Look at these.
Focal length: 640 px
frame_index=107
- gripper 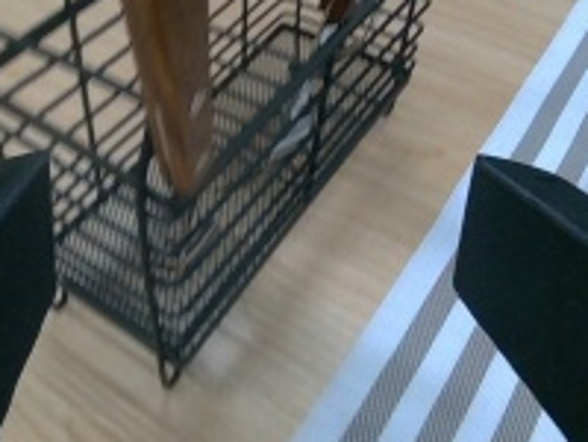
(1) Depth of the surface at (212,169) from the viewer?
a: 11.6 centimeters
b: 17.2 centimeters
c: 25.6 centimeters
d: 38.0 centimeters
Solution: b
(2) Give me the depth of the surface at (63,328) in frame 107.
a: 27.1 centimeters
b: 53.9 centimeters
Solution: a
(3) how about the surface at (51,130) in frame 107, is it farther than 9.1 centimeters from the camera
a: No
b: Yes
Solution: b
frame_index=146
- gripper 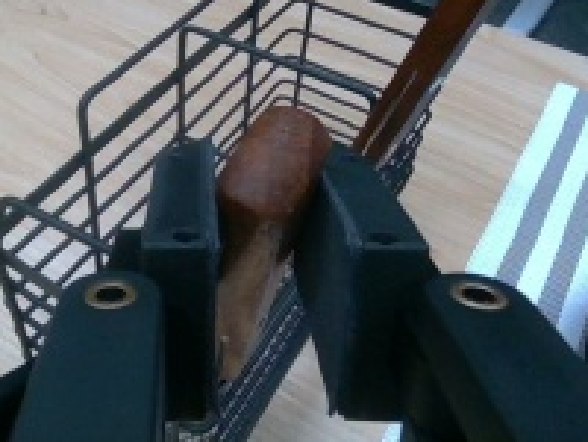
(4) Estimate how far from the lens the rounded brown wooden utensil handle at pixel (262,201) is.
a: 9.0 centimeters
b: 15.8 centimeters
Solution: a
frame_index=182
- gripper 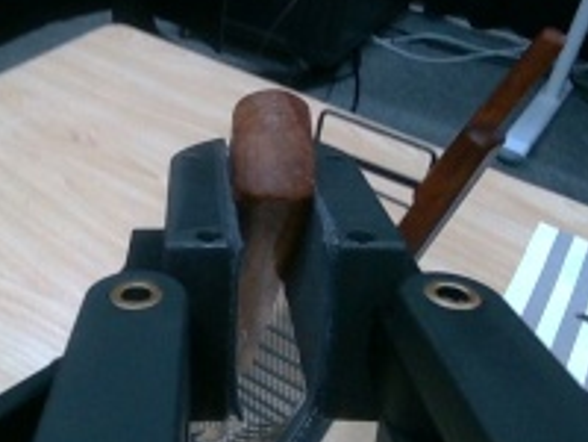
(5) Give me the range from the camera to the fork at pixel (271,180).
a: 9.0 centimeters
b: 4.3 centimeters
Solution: a
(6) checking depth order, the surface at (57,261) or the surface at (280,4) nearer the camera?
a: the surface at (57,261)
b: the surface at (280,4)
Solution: a
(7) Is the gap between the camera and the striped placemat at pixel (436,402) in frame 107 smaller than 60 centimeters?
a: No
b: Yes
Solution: b
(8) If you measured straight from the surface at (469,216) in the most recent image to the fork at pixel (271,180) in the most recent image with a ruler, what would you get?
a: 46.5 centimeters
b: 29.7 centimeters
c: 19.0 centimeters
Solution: a
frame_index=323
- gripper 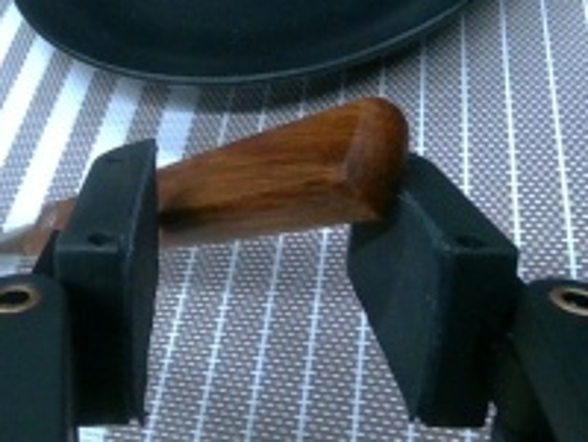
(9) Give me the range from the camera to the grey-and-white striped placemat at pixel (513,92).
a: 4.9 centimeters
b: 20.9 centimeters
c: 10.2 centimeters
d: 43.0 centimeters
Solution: b
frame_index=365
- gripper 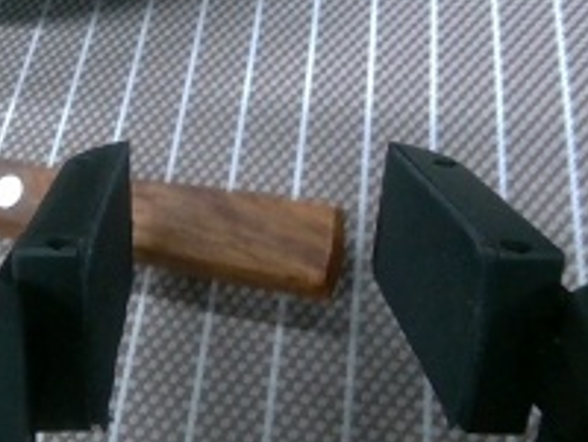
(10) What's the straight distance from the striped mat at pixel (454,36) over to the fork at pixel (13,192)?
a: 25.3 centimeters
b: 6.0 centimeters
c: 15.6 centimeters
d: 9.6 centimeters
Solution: d
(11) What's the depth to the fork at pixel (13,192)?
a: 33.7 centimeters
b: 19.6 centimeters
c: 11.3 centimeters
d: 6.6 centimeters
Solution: c
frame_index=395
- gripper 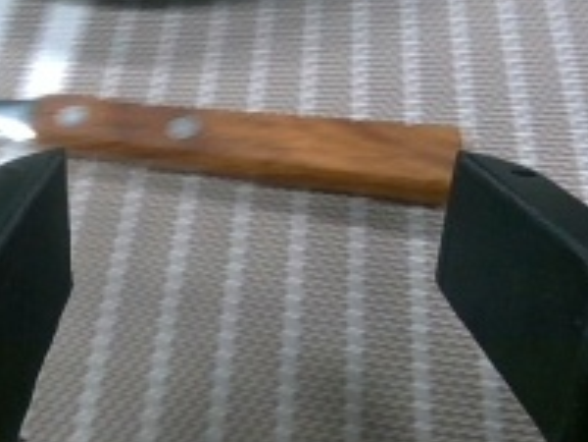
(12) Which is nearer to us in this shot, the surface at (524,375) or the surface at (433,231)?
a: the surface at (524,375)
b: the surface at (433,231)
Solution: a
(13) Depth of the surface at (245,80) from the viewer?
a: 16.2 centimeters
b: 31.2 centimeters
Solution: a
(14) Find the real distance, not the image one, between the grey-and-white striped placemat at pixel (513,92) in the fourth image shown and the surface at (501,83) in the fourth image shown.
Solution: 0.5 centimeters
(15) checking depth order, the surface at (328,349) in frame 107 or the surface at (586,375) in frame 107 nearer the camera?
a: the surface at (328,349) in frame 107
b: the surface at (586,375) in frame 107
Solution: b
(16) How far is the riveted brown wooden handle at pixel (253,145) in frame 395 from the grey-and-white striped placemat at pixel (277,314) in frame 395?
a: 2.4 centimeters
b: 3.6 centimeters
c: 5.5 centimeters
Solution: b
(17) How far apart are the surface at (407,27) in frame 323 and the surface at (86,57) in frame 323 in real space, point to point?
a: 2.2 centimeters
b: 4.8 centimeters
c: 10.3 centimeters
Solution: c
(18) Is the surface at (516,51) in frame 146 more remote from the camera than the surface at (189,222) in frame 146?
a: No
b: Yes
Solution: b
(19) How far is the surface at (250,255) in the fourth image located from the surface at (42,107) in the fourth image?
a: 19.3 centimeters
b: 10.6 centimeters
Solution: b
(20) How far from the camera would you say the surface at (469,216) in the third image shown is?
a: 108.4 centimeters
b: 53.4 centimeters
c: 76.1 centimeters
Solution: b
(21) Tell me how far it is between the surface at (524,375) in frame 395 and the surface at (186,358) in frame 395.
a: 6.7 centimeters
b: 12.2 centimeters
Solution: a
